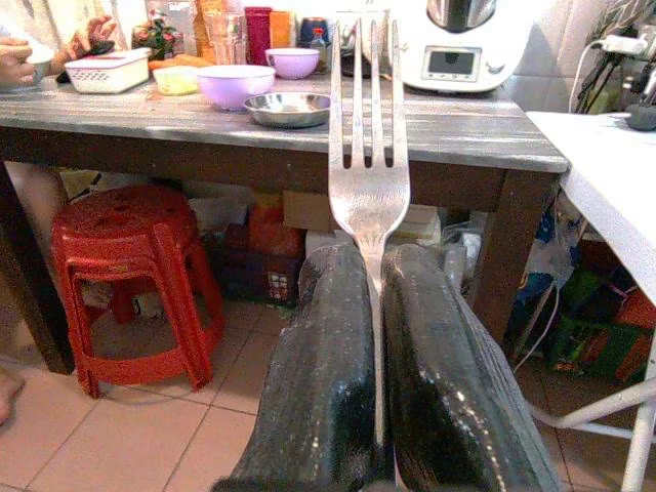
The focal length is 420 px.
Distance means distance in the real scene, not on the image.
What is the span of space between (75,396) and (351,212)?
4.034 ft

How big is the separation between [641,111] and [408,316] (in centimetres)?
83.2

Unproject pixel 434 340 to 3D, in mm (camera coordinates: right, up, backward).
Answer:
(16, -15, -62)

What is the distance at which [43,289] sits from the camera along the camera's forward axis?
3.308ft

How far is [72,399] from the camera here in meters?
1.061

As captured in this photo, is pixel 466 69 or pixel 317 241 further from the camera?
pixel 317 241

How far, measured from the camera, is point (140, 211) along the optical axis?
944mm

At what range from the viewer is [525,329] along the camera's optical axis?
104.5 cm

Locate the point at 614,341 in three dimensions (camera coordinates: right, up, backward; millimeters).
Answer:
(695, -246, -996)

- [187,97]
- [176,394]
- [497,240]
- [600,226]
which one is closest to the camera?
[600,226]

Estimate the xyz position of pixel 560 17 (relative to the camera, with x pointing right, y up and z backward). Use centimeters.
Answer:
(58.9, 56.1, -104.3)

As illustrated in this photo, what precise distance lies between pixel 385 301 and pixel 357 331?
0.018 m

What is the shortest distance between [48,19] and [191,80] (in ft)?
2.541

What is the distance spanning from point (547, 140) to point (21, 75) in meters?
0.942

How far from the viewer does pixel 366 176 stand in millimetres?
123

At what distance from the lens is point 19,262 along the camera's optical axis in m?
0.943

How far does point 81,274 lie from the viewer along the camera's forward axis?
2.902 feet

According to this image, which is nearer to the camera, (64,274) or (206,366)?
(64,274)

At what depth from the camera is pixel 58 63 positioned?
106.0 centimetres

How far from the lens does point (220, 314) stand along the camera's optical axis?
121.6cm

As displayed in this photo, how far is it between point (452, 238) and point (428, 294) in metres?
1.172

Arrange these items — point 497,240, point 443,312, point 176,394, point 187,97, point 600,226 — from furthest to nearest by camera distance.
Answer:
point 176,394 > point 187,97 > point 497,240 > point 600,226 > point 443,312

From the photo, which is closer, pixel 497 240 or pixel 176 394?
pixel 497 240
